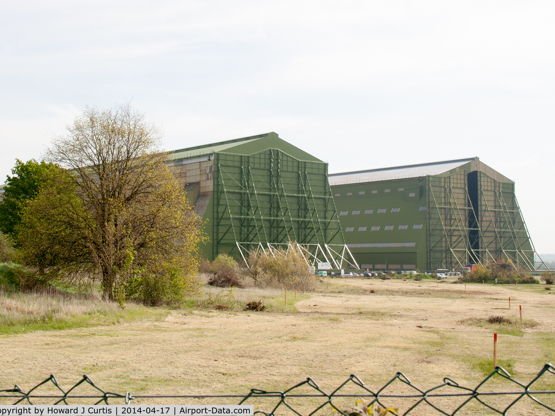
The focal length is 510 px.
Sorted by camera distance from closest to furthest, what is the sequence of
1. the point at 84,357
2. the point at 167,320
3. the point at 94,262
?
1. the point at 84,357
2. the point at 167,320
3. the point at 94,262

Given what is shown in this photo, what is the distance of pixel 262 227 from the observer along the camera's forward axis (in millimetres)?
67350

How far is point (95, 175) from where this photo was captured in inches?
1151

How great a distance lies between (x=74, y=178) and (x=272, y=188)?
43490mm

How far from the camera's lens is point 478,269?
6855cm

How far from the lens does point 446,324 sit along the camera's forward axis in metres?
23.0

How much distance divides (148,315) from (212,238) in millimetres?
40808

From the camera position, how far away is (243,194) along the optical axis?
220 feet

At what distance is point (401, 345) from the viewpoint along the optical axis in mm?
16777

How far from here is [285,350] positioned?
15530 mm

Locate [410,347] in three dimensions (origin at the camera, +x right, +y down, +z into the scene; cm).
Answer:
(427, 448, 1652)

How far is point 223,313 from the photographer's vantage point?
84.8ft

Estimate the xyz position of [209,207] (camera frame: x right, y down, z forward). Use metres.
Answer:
(-8.56, -0.06, 64.11)

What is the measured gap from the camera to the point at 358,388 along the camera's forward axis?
427 inches

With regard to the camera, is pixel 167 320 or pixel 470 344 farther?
pixel 167 320

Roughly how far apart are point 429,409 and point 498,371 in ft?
16.3

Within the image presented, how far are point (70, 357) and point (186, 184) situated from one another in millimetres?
55038

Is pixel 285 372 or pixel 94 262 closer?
pixel 285 372

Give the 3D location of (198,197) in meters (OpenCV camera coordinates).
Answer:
(-10.24, -1.33, 65.95)

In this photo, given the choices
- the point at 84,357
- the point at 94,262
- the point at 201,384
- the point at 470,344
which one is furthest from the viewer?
the point at 94,262

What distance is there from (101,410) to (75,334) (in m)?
14.9

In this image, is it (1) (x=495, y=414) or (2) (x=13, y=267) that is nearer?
(1) (x=495, y=414)

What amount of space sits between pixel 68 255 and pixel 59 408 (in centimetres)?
2520
